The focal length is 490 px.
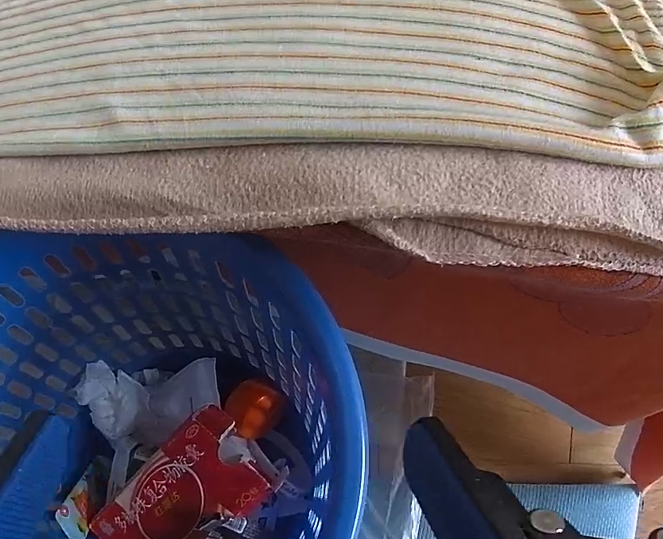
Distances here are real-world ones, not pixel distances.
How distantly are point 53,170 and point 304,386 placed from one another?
0.179 meters

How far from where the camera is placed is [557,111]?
16.5 cm

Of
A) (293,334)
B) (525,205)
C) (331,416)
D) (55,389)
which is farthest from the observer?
(55,389)

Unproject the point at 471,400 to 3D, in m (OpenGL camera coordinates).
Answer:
(0.129, -0.114, -0.417)

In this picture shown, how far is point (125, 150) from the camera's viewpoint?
0.154 metres

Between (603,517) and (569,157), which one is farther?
(603,517)

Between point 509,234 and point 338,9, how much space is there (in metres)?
0.114

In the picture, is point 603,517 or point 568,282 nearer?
point 568,282

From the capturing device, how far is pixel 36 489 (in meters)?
0.083

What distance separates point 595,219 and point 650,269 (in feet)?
0.097

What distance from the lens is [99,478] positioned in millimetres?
344

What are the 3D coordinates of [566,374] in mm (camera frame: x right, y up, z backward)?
(142, -59, -263)

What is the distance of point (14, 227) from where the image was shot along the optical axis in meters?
0.154

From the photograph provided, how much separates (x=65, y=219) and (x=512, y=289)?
7.23 inches

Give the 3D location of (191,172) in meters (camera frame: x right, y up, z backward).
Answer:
(-0.045, 0.032, -0.153)

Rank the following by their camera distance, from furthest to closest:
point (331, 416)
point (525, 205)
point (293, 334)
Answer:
point (293, 334) > point (331, 416) > point (525, 205)

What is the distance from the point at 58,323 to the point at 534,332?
0.936 feet

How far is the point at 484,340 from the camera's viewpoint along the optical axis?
0.262 metres

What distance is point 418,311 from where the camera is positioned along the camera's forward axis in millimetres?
246

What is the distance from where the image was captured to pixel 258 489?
0.320m

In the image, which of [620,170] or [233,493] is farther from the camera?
[233,493]

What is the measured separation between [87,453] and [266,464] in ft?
0.515

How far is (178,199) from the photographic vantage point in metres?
0.150
